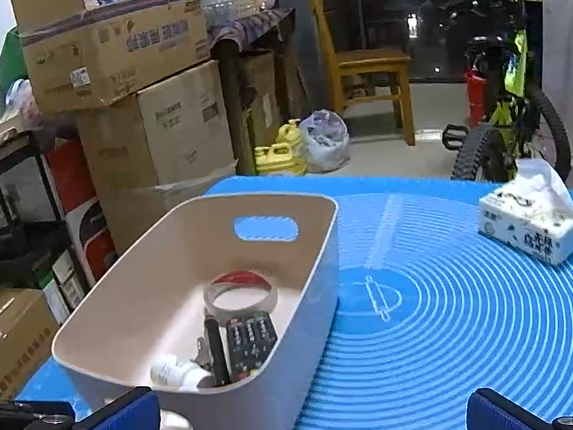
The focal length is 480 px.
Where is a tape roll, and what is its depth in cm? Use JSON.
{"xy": [232, 280], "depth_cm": 59.0}
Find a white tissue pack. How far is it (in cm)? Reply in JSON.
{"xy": [532, 214], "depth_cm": 56.7}
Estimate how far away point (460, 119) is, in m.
2.50
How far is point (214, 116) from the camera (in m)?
1.34
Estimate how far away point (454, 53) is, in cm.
300.8
